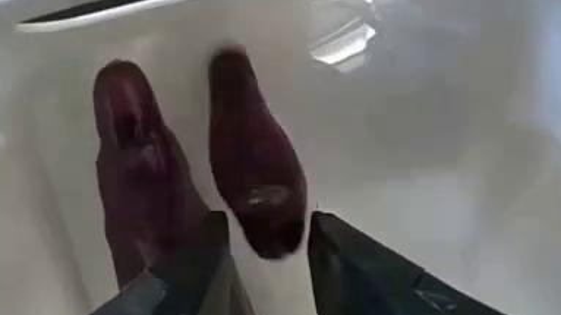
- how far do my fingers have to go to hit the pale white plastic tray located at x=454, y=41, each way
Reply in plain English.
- Looks like 6.1 cm right, 3.6 cm up and 5.4 cm forward.
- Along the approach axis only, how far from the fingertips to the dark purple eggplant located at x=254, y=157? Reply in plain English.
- Roughly 1.5 cm.
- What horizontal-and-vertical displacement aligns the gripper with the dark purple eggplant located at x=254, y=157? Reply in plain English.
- I'd say 0.3 cm left and 1.2 cm up.
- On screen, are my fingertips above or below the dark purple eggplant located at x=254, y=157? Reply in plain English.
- In the camera image, the fingertips are below the dark purple eggplant located at x=254, y=157.
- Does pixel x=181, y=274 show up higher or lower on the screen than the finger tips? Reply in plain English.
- In the picture, pixel x=181, y=274 appears lower than the finger tips.
